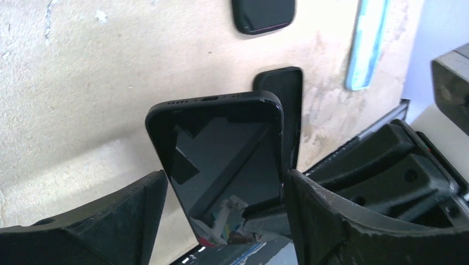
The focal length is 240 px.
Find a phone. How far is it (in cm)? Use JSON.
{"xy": [215, 133], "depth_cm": 12.5}
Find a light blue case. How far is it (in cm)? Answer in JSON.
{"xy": [365, 52], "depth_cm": 38.0}
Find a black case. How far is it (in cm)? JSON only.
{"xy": [280, 81], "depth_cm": 26.1}
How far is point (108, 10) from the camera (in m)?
0.146
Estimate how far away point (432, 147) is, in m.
0.146
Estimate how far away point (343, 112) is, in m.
0.402
